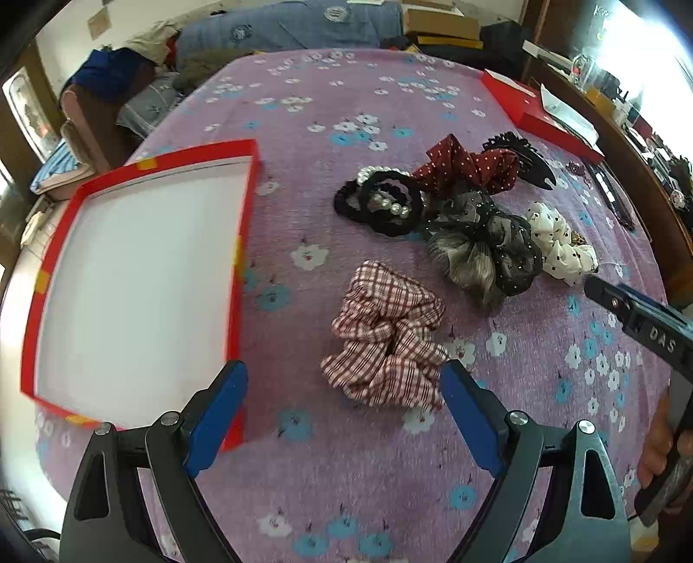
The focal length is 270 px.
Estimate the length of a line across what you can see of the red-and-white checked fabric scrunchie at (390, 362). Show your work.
Real size ~ 6.8 cm
Edges: (332, 322), (447, 353)
Size in the image = sqrt((447 - 332)**2 + (353 - 322)**2) = 119 px
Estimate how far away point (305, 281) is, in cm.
19.0
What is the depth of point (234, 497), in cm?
12.2
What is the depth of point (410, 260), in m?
0.200
